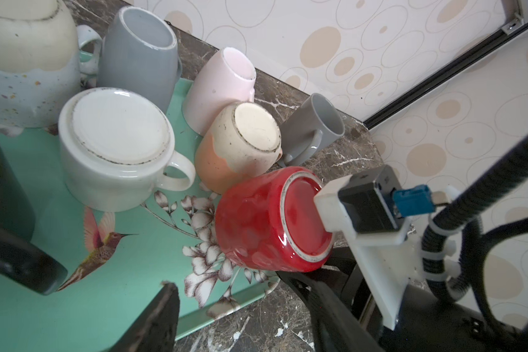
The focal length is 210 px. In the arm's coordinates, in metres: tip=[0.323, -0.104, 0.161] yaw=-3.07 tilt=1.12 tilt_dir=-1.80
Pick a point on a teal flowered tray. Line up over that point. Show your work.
Teal flowered tray: pixel (9, 324)
Spot straight below the gripper: (159, 310)
Error right in the picture ≈ -0.102 m
Error up in the picture ≈ -0.010 m
Picture right, in the arm's axes = (cos(yaw), sin(yaw)) = (cos(-3.07), sin(-3.07)) = (-0.997, -0.072)
Picture up, in the arm's axes = (-sin(yaw), cos(yaw)) = (0.072, -0.997)
Move = error right * picture right + error up * picture up = -0.102 * (-0.997, -0.072) + (-0.010) * (0.072, -0.997) = (0.101, 0.017) m
New position = tip + move = (0.323, -0.104) + (0.101, 0.017) = (0.424, -0.087) m
Distance to move = sqrt(0.101^2 + 0.017^2) = 0.102 m
Lined up to begin with (within 0.02 m)? 0.102 >= 0.02, so no
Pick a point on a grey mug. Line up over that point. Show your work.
Grey mug: pixel (312, 128)
Spot straight below the gripper: (159, 310)
Error right in the picture ≈ 0.159 m
Error up in the picture ≈ 0.224 m
Picture right, in the arm's axes = (cos(yaw), sin(yaw)) = (cos(-3.07), sin(-3.07)) = (-0.997, -0.072)
Picture up, in the arm's axes = (-sin(yaw), cos(yaw)) = (0.072, -0.997)
Move = error right * picture right + error up * picture up = 0.159 * (-0.997, -0.072) + 0.224 * (0.072, -0.997) = (-0.142, -0.235) m
New position = tip + move = (0.323, -0.104) + (-0.142, -0.235) = (0.181, -0.339) m
Distance to move = sqrt((-0.142)^2 + (-0.235)^2) = 0.275 m
Lined up to begin with (within 0.02 m)? 0.275 >= 0.02, so no
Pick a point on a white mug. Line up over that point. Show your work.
White mug: pixel (117, 136)
Spot straight below the gripper: (159, 310)
Error right in the picture ≈ -0.075 m
Error up in the picture ≈ 0.105 m
Picture right, in the arm's axes = (cos(yaw), sin(yaw)) = (cos(-3.07), sin(-3.07)) = (-0.997, -0.072)
Picture up, in the arm's axes = (-sin(yaw), cos(yaw)) = (0.072, -0.997)
Move = error right * picture right + error up * picture up = -0.075 * (-0.997, -0.072) + 0.105 * (0.072, -0.997) = (0.082, -0.099) m
New position = tip + move = (0.323, -0.104) + (0.082, -0.099) = (0.405, -0.203) m
Distance to move = sqrt(0.082^2 + (-0.099)^2) = 0.129 m
Lined up to begin with (within 0.02 m)? 0.129 >= 0.02, so no
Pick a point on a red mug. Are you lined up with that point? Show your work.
Red mug: pixel (271, 233)
Spot straight below the gripper: (159, 310)
Error right in the picture ≈ 0.042 m
Error up in the picture ≈ 0.042 m
Picture right, in the arm's axes = (cos(yaw), sin(yaw)) = (cos(-3.07), sin(-3.07)) = (-0.997, -0.072)
Picture up, in the arm's axes = (-sin(yaw), cos(yaw)) = (0.072, -0.997)
Move = error right * picture right + error up * picture up = 0.042 * (-0.997, -0.072) + 0.042 * (0.072, -0.997) = (-0.039, -0.045) m
New position = tip + move = (0.323, -0.104) + (-0.039, -0.045) = (0.284, -0.149) m
Distance to move = sqrt((-0.039)^2 + (-0.045)^2) = 0.060 m
Lined up (within 0.02 m)? 0.060 >= 0.02, so no
